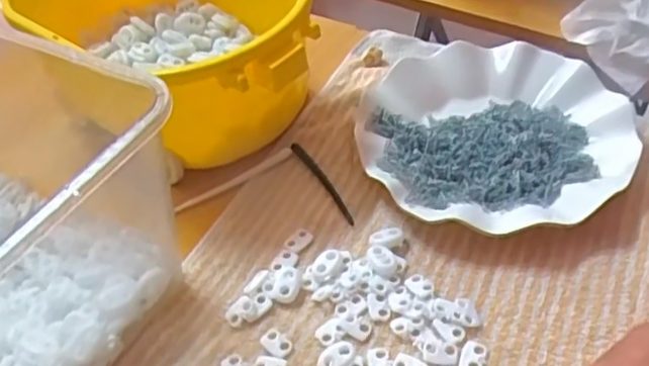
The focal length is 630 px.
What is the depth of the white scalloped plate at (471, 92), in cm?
44.4
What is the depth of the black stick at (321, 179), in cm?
44.0
